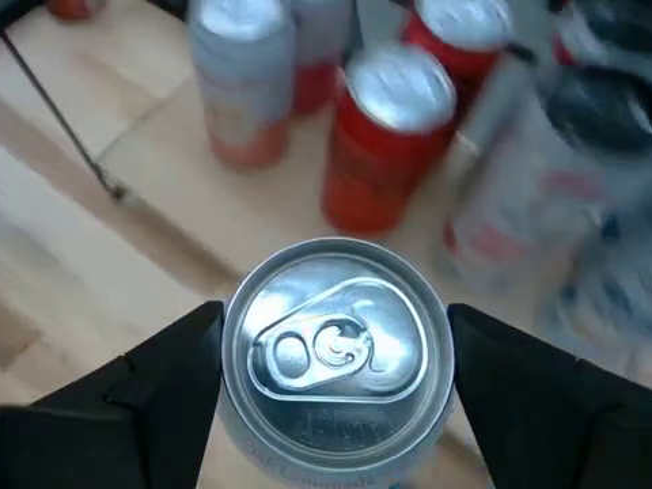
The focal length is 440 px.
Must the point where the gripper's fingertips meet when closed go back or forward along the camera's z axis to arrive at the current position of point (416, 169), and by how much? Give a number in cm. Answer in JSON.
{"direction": "forward", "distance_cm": 14.3}

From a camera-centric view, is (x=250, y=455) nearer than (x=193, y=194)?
Yes

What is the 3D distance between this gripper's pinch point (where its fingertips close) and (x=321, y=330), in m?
0.008

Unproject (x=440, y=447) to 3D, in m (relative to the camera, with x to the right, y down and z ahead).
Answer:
(0.081, 0.145, 0.319)

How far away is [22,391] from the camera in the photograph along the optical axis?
30.3 cm

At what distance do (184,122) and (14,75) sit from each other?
218 millimetres

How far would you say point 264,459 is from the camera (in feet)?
0.31

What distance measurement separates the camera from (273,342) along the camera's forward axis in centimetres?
10.0

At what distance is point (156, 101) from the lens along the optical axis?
16.79 inches

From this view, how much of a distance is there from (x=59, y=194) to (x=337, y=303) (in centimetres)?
36.3

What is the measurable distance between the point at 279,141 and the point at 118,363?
0.910 ft

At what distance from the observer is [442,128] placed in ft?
0.76

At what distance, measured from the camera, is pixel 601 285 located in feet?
0.83

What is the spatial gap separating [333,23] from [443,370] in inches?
10.46

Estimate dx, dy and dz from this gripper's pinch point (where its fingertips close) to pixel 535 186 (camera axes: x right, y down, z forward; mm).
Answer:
(90, -45, 94)

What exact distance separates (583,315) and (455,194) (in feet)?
0.42

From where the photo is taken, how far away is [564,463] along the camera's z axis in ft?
0.22

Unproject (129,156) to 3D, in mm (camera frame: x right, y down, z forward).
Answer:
(-157, -70, 342)

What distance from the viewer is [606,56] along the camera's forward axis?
0.21m

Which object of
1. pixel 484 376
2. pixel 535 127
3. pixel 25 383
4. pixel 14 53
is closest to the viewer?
pixel 484 376

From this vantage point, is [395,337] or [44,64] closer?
[395,337]

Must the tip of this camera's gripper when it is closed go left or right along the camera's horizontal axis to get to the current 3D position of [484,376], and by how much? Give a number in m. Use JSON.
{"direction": "right", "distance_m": 0.028}

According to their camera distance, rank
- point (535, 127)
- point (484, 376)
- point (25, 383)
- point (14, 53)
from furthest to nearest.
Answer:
point (14, 53) > point (25, 383) > point (535, 127) > point (484, 376)

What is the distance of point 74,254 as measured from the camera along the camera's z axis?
1.152 feet

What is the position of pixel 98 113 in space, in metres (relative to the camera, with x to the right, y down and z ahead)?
(-0.222, -0.128, 0.413)

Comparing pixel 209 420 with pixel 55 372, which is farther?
pixel 55 372

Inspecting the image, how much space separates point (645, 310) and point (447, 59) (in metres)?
0.17
